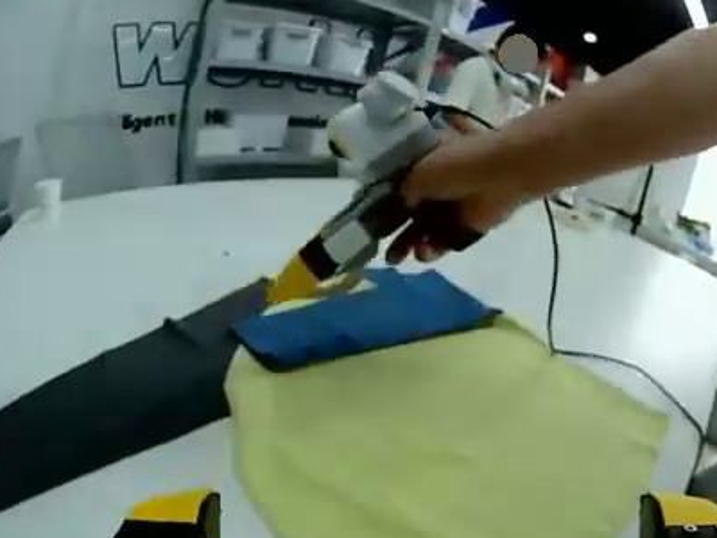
1. Find the depth of the spot at pixel (271, 128).
236.7 cm
2. Let me know the depth of the spot at pixel (190, 461).
21.0 cm
3. closest to cam between the spot at pixel (310, 339) and the spot at pixel (214, 85)?
The spot at pixel (310, 339)
4. For the spot at pixel (171, 171) and the spot at pixel (131, 503), which is farther from the camera?
The spot at pixel (171, 171)
5. I'm checking: the spot at pixel (535, 223) further than 170 cm from the camera?
No
6. Kindly provide the distance between the spot at pixel (131, 503) and the spot at pixel (310, 339).
21.9 cm
